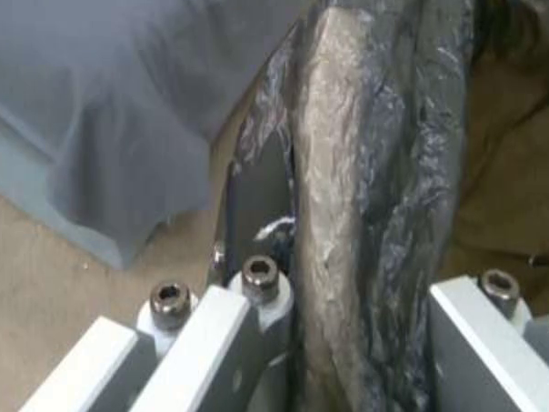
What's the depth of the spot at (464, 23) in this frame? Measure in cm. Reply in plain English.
The distance from the camera to the spot at (464, 23) is 14.1 cm.

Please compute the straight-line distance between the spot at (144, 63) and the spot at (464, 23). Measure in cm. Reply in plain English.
The direct distance between the spot at (144, 63) and the spot at (464, 23) works out to 37.1 cm.

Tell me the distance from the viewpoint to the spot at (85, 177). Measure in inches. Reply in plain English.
From where the picture was taken, the spot at (85, 177) is about 17.8 in away.

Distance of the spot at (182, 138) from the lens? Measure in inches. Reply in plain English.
The spot at (182, 138) is at a depth of 19.4 in.

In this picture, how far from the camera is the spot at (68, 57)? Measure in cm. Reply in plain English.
Seen from the camera, the spot at (68, 57) lies at a depth of 41.7 cm.

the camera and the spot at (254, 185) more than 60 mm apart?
yes

